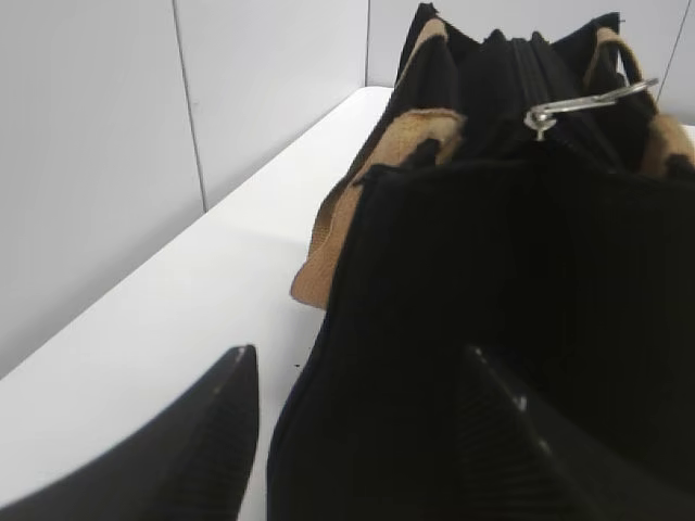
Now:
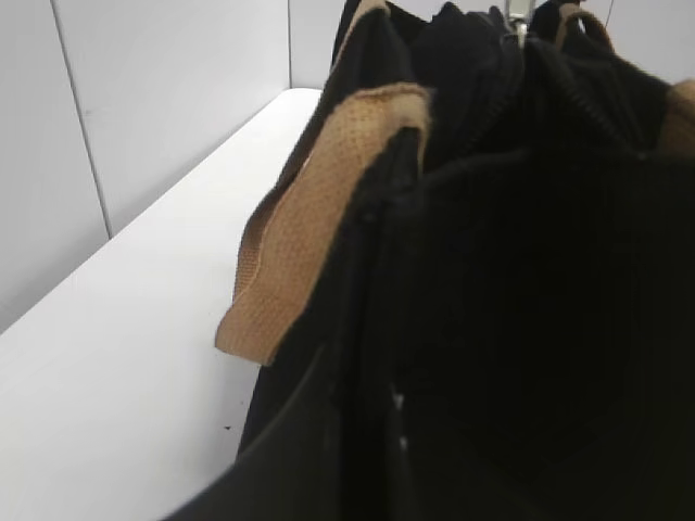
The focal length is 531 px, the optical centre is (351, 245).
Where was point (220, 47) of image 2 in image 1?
[305, 48]
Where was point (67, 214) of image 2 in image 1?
[174, 188]
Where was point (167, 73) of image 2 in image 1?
[259, 71]
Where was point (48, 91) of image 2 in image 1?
[166, 86]
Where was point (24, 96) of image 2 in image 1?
[149, 89]
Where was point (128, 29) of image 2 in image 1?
[230, 34]
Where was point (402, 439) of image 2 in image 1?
on the gripper
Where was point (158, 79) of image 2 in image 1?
[251, 77]
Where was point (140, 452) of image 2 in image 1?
hidden
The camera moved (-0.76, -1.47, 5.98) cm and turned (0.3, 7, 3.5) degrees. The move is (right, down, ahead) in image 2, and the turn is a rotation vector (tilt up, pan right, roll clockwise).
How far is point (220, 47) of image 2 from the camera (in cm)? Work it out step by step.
Match in image 1: (305, 48)
Lens distortion: small
Corrected for the turn = (305, 48) rotated by (-0.3, -7, -3.5) degrees = (227, 53)
Shift in x = 227 - 220 = 7 px, too small to triangulate
Depth by eye ≈ 64.1 cm
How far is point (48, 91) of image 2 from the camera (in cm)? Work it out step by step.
Match in image 1: (166, 86)
Lens distortion: small
Corrected for the turn = (166, 86) rotated by (-0.3, -7, -3.5) degrees = (80, 95)
Shift in x = 80 - 48 = 32 px
Pixels from centre = 80 - 351 = -271 px
Depth = (focal length · move right - pixels from centre · move ahead) / shift = (531 · (-0.76) - (-271) · 5.98) / 32 = (-403.56 - (-1620.58)) / 32 = 1217.02 / 32 = 38.0 cm
